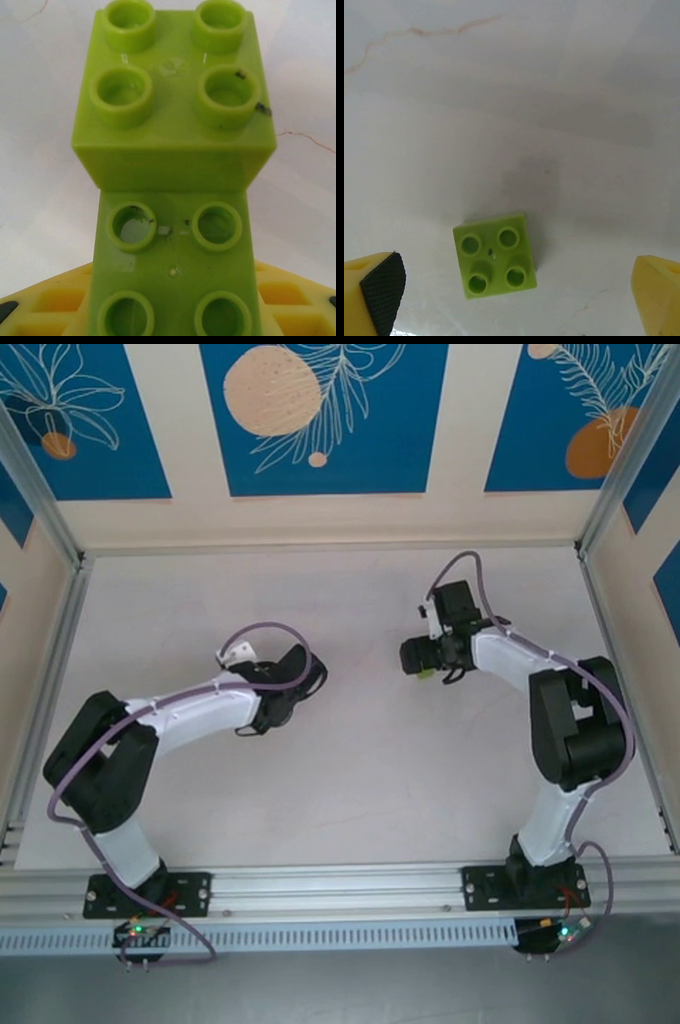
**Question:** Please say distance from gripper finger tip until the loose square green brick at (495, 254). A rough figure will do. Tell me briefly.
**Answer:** Around 1 inch, I'd say.

